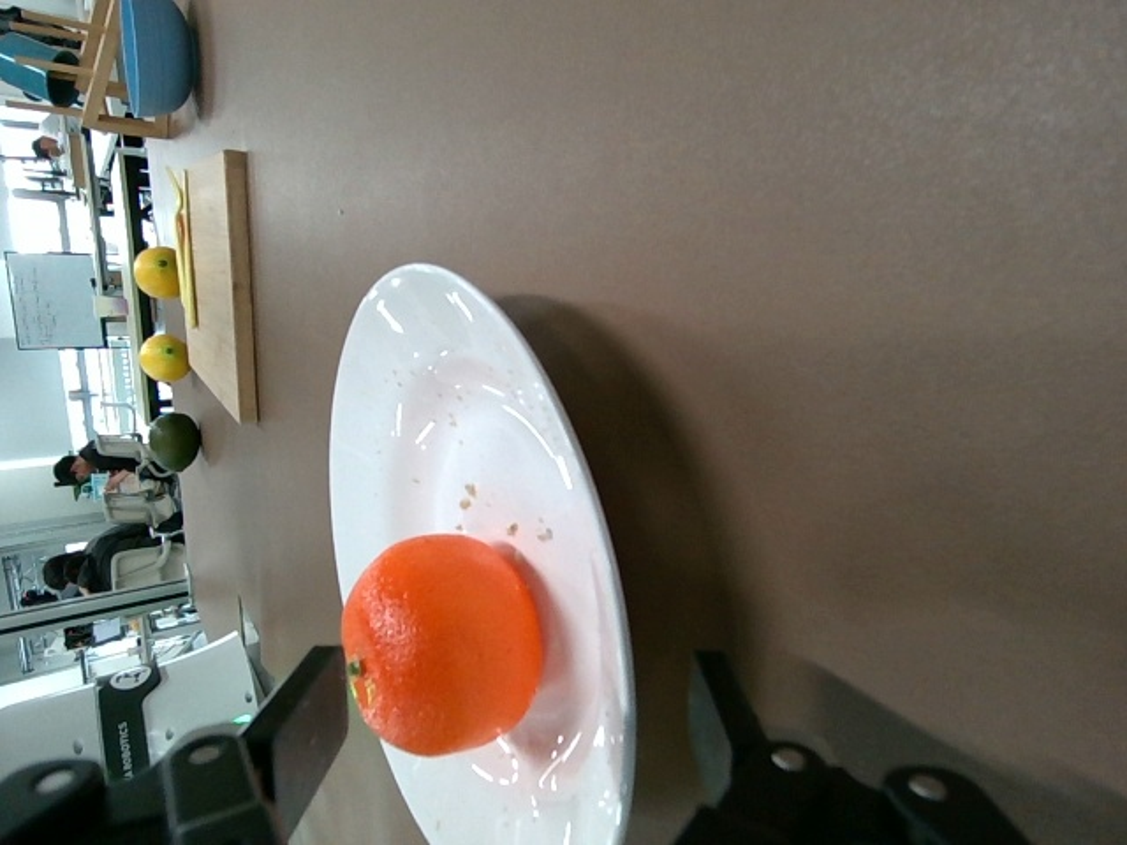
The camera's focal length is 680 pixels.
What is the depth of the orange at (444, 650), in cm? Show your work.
Physical size: about 6.9 cm
Endpoints: (425, 536), (462, 750)
Apparent size = sqrt((462 - 425)^2 + (750 - 536)^2) = 217 px
Depth = focal length * physical size / apparent size = 680 * 6.9 / 217 = 21.6 cm
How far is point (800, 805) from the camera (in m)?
0.10
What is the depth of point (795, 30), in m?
0.14
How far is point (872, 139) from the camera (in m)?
0.13
